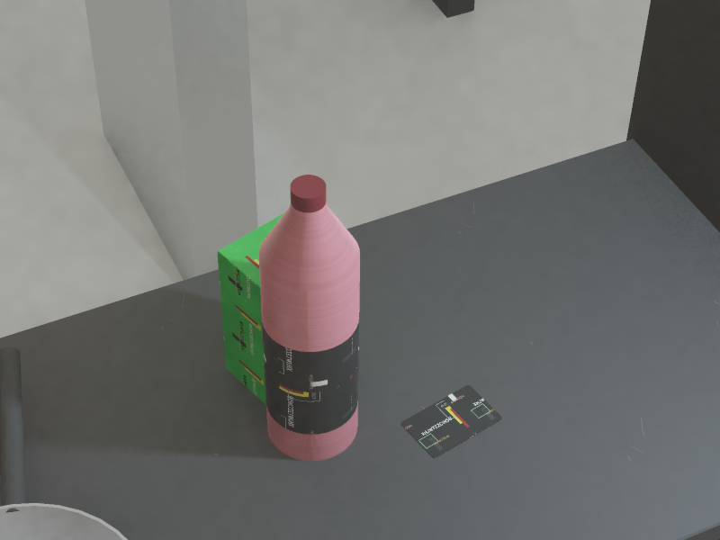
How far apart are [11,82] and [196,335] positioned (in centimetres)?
197.4

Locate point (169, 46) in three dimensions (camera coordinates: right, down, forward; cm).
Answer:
(-31.1, -36.6, 248.1)

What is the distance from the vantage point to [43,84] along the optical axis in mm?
3373

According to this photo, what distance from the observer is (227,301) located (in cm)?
145.0

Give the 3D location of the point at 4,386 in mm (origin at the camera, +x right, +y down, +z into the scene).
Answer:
(-333, 109, 1422)

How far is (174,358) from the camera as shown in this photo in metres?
1.539

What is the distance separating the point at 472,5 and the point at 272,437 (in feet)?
7.477

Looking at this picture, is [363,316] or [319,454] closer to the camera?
[319,454]

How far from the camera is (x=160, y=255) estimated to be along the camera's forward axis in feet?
9.815

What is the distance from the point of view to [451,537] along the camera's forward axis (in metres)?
1.387

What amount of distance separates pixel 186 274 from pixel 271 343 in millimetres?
1560

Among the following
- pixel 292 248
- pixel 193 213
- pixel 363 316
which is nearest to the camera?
pixel 292 248

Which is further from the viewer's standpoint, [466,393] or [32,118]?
[32,118]

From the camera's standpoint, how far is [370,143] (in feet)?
10.629

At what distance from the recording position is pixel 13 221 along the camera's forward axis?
3.055 metres

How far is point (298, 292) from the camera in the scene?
4.221ft

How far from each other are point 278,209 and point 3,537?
177.8 cm
